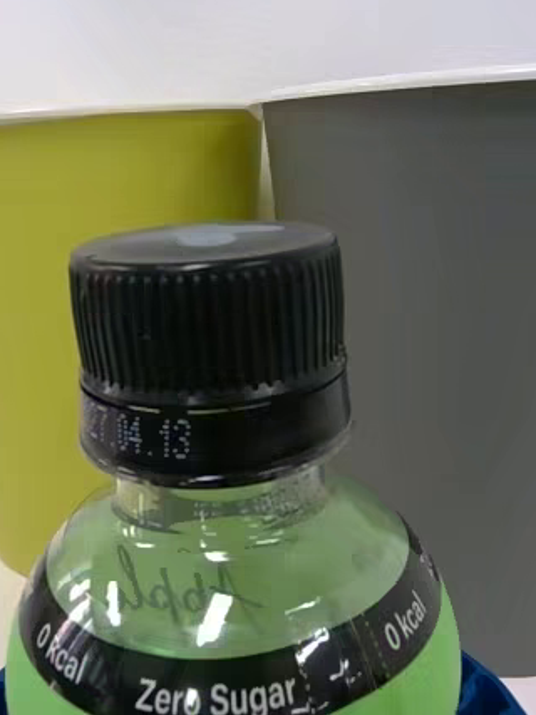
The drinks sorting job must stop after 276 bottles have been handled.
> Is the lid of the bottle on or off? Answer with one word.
On
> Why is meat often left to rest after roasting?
Resting lets the juices settle back through the meat, so less runs out when it is cut.
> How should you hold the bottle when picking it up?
Firmly but without squeezing, kept upright
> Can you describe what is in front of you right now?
A clear plastic bottle with a green tint and a ribbed black cap fills the foreground, with a black label reading "Zero Sugar" and "0 kcal". Behind it are a yellow-green surface on the left and a dark grey one on the right, with a white surface above them. Bits of something dark blue show at the bottom corners.
> Which of the two, the spot at pixel (250, 193) or the black cap seen at (210, 324), is further from the camera?
the spot at pixel (250, 193)
> Could you tell me how far apart the spot at pixel (250, 193) and the black cap seen at (210, 324) really are? No need to be exact. Don't use digits.
nine inches
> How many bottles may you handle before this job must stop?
276 bottles
